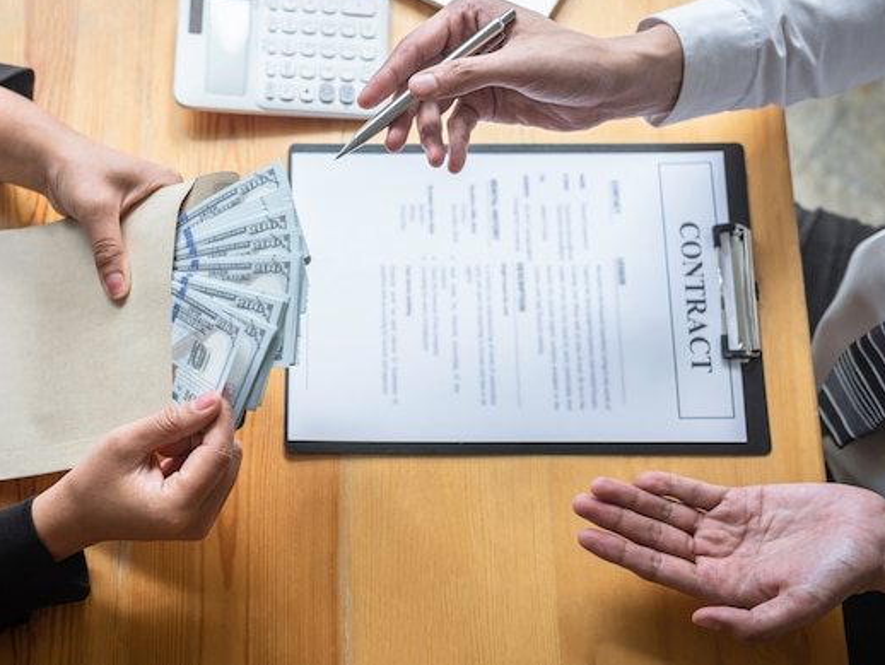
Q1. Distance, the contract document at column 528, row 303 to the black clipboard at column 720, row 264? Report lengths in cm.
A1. 12.8 cm

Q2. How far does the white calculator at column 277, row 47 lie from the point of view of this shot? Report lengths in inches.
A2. 35.2 in

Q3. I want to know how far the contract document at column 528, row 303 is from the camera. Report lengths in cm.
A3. 85.5 cm

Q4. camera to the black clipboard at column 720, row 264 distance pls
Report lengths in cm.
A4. 85.6 cm

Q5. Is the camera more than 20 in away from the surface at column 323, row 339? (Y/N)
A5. Y

